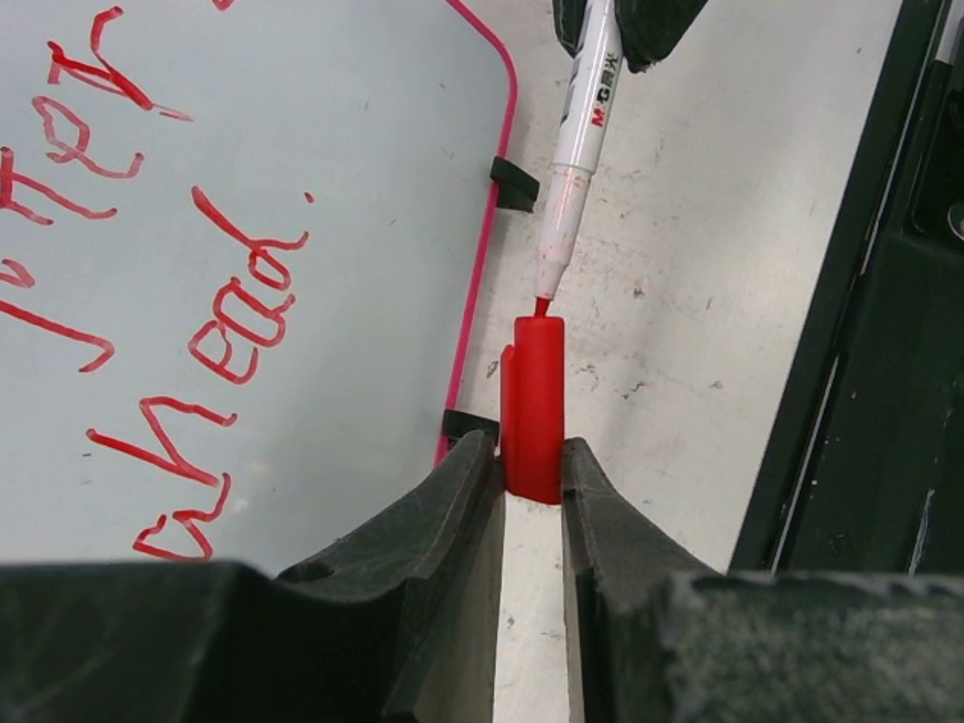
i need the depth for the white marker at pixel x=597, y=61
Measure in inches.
5.2 inches
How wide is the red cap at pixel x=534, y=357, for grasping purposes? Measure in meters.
0.013 meters
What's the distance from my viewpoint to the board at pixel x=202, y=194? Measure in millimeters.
238 millimeters
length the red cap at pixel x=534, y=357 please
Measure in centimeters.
3.7 centimeters
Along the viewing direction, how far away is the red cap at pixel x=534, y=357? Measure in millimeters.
135 millimeters
